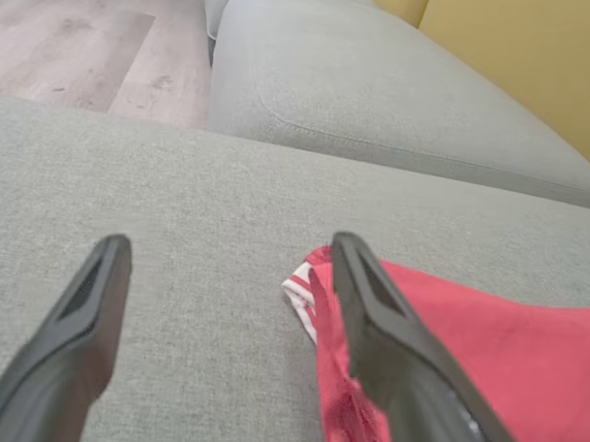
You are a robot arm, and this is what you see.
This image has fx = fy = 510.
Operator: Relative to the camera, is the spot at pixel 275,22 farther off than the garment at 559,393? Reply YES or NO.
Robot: YES.
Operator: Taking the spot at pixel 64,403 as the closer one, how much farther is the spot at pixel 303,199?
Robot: 299 millimetres.
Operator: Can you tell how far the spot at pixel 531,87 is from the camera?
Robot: 1074 millimetres.
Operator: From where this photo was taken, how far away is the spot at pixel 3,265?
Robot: 230 millimetres.
